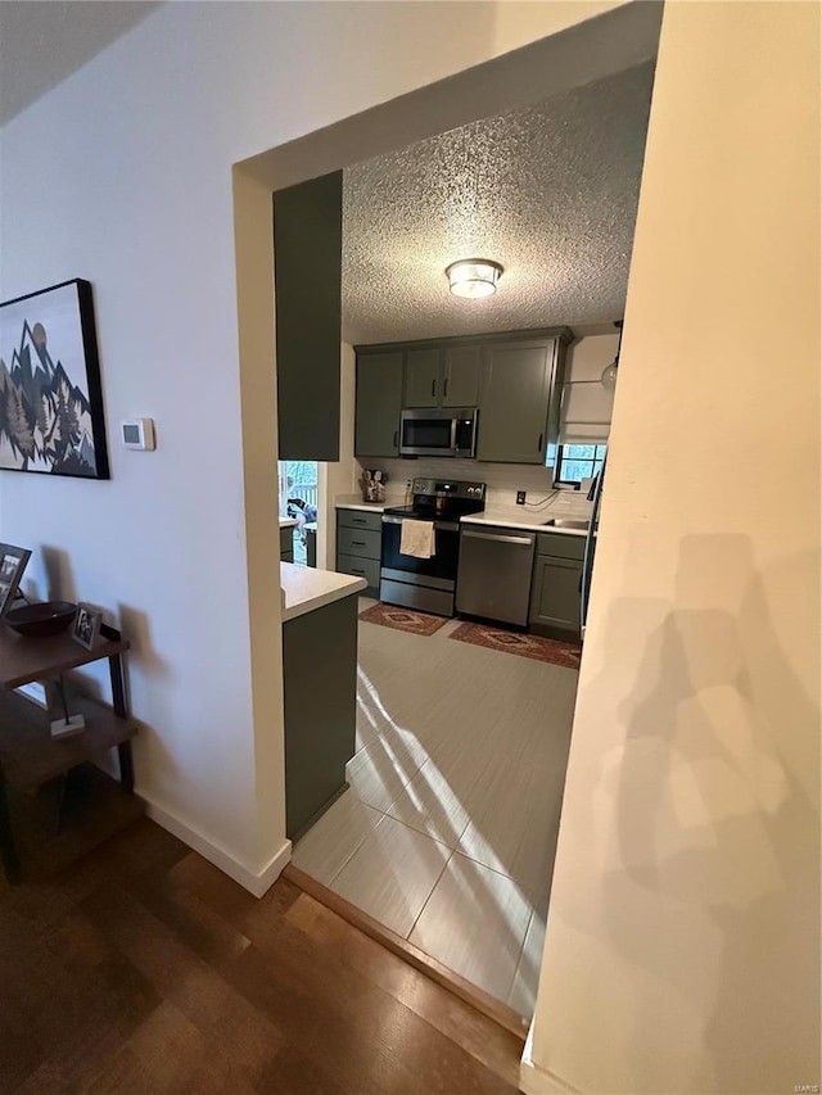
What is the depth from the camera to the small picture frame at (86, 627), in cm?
142.6
